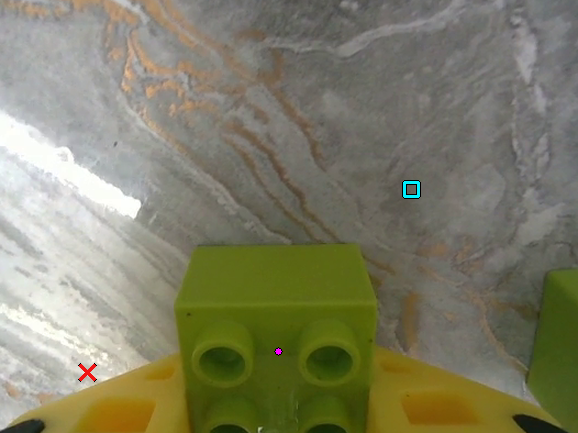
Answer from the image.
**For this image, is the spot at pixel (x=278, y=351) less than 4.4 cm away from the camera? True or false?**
False

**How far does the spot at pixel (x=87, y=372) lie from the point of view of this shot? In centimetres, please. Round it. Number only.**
10

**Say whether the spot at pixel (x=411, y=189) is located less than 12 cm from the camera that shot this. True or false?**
True

